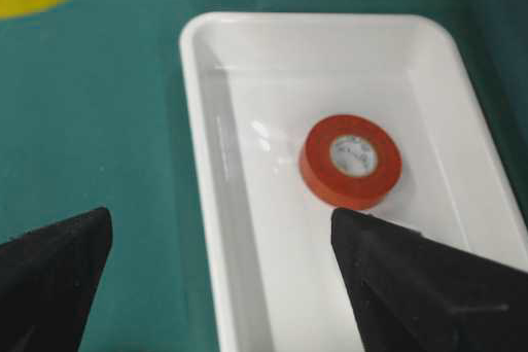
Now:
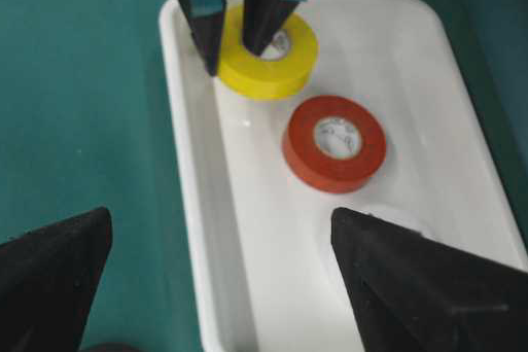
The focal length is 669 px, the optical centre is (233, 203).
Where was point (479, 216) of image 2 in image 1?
[494, 234]
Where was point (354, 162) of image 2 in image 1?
[370, 179]
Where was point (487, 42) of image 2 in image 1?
[501, 63]
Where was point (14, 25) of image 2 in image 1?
[40, 46]
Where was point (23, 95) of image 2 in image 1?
[48, 113]
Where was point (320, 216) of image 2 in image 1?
hidden
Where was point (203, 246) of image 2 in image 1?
[222, 261]
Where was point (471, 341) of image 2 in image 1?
on the gripper
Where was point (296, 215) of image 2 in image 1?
[313, 232]
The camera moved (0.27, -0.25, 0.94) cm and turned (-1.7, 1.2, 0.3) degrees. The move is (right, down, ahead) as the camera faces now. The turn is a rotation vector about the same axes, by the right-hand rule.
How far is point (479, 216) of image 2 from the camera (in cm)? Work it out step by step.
In image 1: (494, 234)
Lens distortion: small
Without the rotation = (494, 234) rotated by (1.7, -1.2, -0.3) degrees = (478, 213)
Shift in y = 213 - 216 = -3 px, too small to triangulate
Depth ≈ 46.1 cm
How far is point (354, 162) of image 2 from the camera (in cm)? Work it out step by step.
In image 1: (370, 179)
Lens distortion: small
Without the rotation = (370, 179) rotated by (1.7, -1.2, -0.3) degrees = (355, 159)
Shift in y = 159 - 162 = -3 px, too small to triangulate
Depth ≈ 46.3 cm
